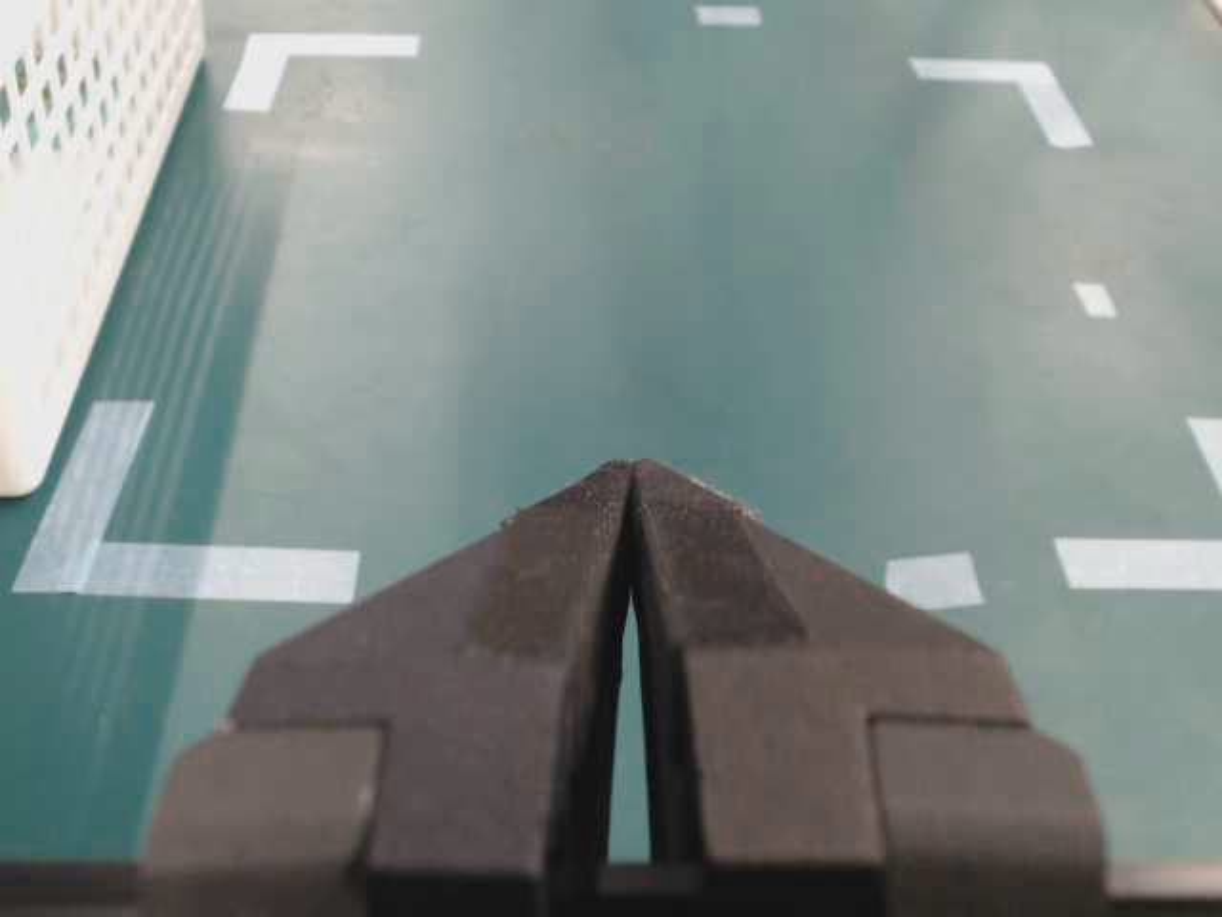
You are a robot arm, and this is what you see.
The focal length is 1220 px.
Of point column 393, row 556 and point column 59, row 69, point column 59, row 69 is higher.
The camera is 26.8cm above the work surface.
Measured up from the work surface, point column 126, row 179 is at 2.6cm.
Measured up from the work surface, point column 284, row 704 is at 21.0cm.
